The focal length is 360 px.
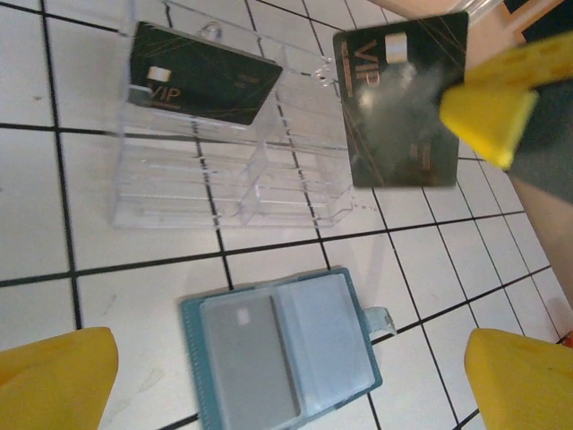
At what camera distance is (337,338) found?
0.941ft

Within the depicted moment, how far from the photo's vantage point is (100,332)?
0.288ft

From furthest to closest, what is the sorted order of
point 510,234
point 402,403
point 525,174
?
point 510,234 > point 402,403 > point 525,174

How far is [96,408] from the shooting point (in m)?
0.086

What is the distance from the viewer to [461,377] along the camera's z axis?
1.185 feet

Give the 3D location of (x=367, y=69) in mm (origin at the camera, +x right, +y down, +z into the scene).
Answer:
(37, -65, 156)

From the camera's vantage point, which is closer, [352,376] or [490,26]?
[352,376]

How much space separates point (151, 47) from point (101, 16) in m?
0.142

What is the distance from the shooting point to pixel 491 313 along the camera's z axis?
0.441m

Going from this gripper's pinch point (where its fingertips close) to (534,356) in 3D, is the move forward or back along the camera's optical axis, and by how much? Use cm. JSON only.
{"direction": "back", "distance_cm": 2.0}

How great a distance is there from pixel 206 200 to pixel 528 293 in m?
0.499

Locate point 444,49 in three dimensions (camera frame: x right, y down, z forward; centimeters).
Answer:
(6.6, -6.9, 14.5)

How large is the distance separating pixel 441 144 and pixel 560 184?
51 millimetres

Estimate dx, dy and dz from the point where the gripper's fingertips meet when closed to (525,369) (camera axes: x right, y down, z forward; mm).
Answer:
(48, -3, -21)

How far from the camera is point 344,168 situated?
38.7 centimetres

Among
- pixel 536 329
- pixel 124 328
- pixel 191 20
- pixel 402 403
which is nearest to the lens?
pixel 124 328

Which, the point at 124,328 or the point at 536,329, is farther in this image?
the point at 536,329

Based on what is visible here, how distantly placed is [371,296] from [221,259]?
154 millimetres

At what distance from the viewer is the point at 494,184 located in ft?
1.947

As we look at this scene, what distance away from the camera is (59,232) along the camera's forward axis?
21.3cm

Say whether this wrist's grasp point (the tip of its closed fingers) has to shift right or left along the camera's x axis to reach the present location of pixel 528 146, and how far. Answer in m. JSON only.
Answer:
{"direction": "right", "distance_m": 0.093}

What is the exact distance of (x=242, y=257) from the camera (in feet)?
0.906

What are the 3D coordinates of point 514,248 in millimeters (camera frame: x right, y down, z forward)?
(356, 49, 545)

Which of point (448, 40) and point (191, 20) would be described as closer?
point (448, 40)

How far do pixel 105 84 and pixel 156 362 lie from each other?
20.5 centimetres

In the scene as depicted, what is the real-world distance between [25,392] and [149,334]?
0.545 feet

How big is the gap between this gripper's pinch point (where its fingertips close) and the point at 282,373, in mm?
174
